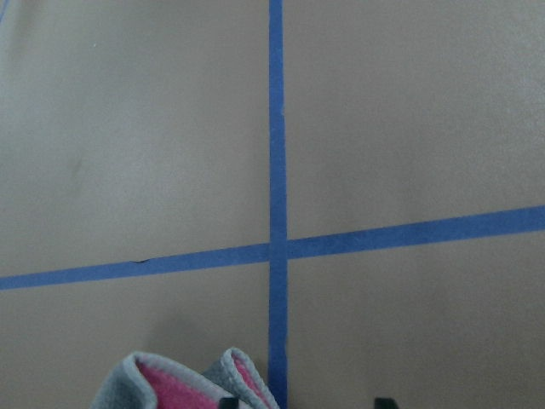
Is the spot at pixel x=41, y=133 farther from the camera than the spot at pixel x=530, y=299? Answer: Yes.
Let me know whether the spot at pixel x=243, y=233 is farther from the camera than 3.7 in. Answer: Yes.
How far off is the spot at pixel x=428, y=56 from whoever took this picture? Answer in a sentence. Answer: By my estimate, the spot at pixel x=428, y=56 is 8.0 in from the camera.
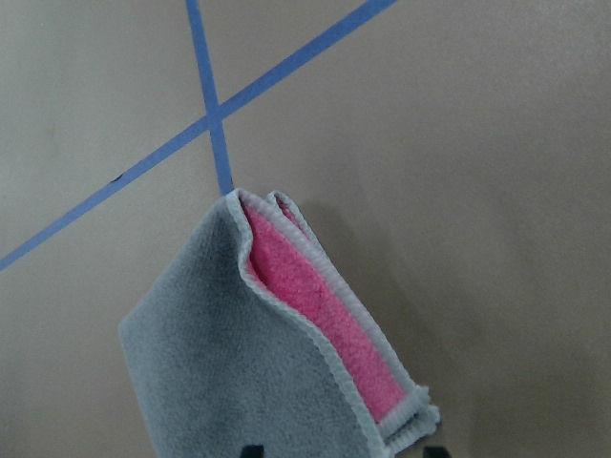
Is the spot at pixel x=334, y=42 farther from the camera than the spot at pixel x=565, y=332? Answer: Yes.
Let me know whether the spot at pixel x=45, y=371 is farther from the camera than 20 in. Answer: No.
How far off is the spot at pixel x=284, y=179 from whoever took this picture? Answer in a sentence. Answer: By my estimate, the spot at pixel x=284, y=179 is 8.8 in from the camera.
